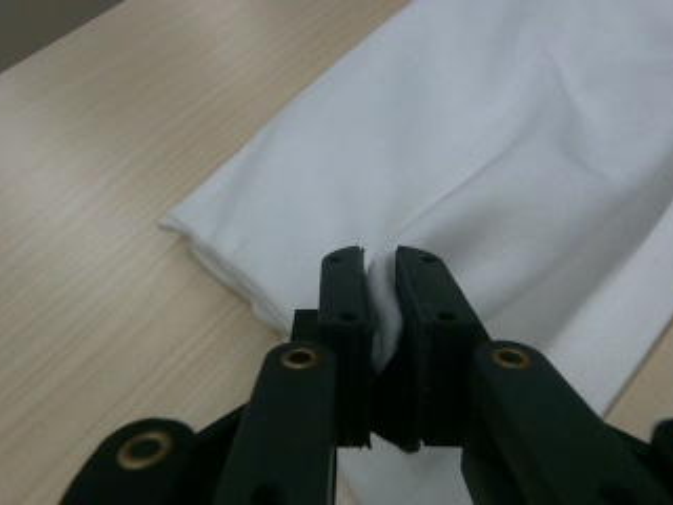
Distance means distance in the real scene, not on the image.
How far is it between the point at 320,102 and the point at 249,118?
3.10 inches

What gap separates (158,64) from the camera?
332 millimetres

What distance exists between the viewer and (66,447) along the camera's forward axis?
16.0cm

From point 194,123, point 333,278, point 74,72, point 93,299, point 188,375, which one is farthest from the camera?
point 74,72

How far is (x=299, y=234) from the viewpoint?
15.7 cm

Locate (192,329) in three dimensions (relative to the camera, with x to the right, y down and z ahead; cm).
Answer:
(-5.6, 3.0, 17.9)

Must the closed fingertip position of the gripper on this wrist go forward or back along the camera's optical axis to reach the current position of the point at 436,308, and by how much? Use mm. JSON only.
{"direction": "back", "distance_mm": 33}

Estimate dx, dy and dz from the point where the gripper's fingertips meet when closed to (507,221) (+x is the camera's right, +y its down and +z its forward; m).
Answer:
(0.042, -0.017, 0.028)

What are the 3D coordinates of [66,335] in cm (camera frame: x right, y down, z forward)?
(-11.3, 3.5, 19.2)

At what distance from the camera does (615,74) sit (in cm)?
19.4

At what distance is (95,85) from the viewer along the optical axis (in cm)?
33.5

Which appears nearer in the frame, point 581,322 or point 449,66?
point 581,322

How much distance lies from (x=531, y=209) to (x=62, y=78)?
0.369 m

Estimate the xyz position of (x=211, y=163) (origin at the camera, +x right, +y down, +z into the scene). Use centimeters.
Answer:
(-6.6, -4.7, 24.3)

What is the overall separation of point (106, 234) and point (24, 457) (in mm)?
104

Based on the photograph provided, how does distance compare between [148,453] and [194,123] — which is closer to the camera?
[148,453]

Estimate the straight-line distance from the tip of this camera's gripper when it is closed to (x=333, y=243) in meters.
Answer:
0.040

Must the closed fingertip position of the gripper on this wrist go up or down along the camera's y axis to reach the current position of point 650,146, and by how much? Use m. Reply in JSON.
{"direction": "up", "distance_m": 0.047}

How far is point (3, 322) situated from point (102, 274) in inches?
1.88

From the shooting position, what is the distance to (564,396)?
0.199 feet

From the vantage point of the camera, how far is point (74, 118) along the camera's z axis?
1.018 feet

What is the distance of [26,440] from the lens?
0.542 feet

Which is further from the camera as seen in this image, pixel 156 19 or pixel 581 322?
pixel 156 19

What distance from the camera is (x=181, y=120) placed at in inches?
10.85

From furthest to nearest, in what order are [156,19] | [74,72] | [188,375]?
[156,19], [74,72], [188,375]

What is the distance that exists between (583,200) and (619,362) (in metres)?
0.056
